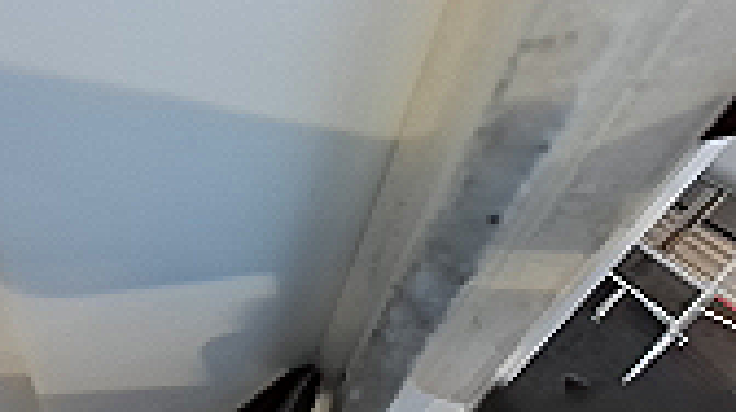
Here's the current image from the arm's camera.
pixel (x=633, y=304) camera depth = 6.2 ft
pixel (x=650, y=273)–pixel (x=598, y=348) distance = 2.3 ft
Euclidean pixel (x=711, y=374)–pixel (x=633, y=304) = 1.3 ft
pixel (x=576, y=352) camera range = 5.1 ft
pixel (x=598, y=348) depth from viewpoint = 5.3 ft
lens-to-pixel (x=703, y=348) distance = 5.8 ft
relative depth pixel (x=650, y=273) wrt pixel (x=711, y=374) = 1.2 ft
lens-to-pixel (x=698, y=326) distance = 6.3 ft
